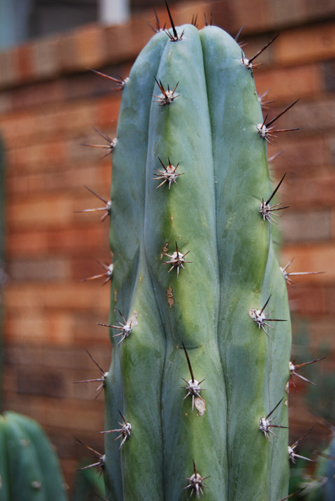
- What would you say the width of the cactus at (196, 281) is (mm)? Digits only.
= 102
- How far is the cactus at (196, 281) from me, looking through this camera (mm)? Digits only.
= 483
